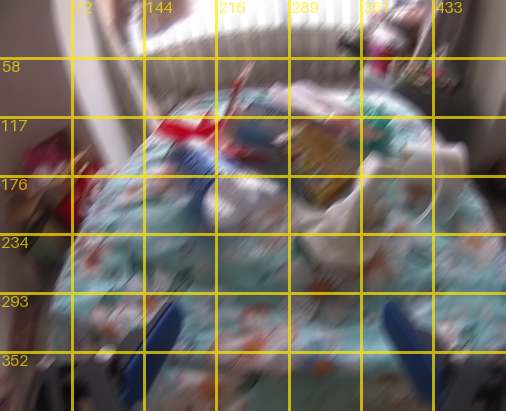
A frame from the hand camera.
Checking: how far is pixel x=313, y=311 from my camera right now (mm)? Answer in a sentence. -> The depth is 193 mm.
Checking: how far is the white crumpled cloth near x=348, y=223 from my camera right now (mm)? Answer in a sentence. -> That's 192 mm.
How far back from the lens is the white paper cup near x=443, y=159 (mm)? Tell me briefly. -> Close to 239 mm.
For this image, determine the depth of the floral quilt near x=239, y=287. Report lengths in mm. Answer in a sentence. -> The depth is 221 mm.
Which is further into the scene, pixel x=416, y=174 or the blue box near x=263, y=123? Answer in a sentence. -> That would be the blue box near x=263, y=123.
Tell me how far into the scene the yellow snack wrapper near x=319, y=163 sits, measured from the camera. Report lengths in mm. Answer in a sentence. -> The camera is 287 mm from the yellow snack wrapper near x=319, y=163.
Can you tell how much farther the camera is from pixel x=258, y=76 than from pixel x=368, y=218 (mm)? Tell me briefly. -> Around 1948 mm, I think.
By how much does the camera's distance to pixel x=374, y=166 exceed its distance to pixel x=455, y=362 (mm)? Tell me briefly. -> Around 184 mm deeper.
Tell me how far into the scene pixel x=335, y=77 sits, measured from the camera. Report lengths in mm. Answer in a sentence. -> It's 2116 mm away.
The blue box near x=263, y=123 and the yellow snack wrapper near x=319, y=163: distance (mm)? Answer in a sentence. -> I'd say 99 mm.
